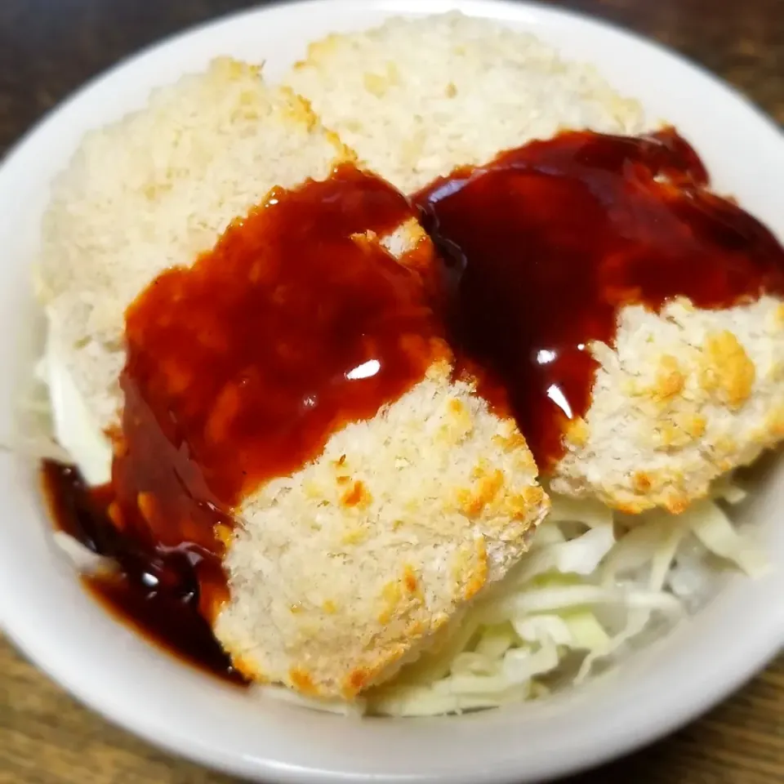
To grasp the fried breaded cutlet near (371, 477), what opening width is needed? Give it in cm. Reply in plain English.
I'd say 6.4 centimeters.
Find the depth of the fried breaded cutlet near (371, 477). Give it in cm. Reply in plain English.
22.5 centimeters.
